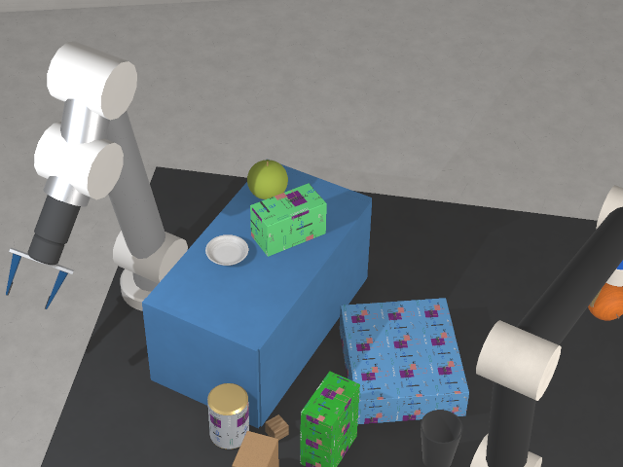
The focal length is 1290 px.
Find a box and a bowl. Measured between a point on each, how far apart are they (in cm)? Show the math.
Box: at (403, 359), depth ≈ 246.2 cm
Bowl: at (227, 250), depth ≈ 244.7 cm
Offset across the image ≈ 39.5 cm
Depth offset = 246.2 − 244.7 = 1.5 cm
Distance = √(offset across the image² + depth offset²) = √(39.5² + 1.5²) = 39.5 cm
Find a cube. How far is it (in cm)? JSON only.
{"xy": [276, 427], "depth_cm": 239.2}
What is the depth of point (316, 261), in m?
2.44
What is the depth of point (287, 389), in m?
2.50
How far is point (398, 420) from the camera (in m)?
2.44
